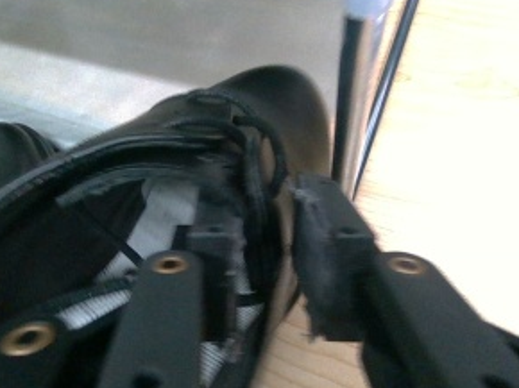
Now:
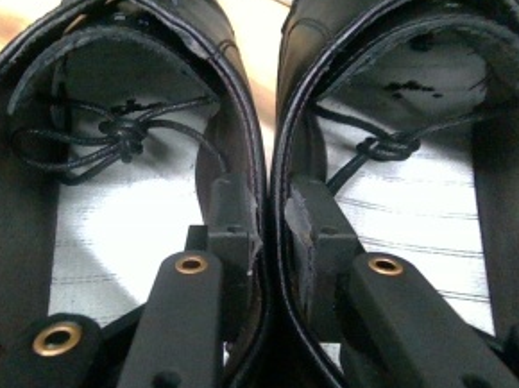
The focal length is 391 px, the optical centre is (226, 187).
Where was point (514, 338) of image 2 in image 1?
on the gripper
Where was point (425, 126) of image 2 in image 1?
hidden
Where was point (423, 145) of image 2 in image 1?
hidden
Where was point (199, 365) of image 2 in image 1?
on the gripper
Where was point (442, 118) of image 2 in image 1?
hidden
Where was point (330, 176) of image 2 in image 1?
hidden
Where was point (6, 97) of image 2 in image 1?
moved
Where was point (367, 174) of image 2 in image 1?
hidden
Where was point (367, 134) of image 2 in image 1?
hidden
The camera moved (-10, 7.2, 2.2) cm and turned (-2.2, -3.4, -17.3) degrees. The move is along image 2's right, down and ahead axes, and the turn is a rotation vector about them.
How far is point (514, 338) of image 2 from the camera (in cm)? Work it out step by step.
Same point in image 1: it moves with the camera, so can't triangulate
Depth by eye ~ 5.8 cm
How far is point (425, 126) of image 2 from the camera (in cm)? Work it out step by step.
Same point in image 1: hidden, so can't triangulate
Depth by eye ~ 18.7 cm
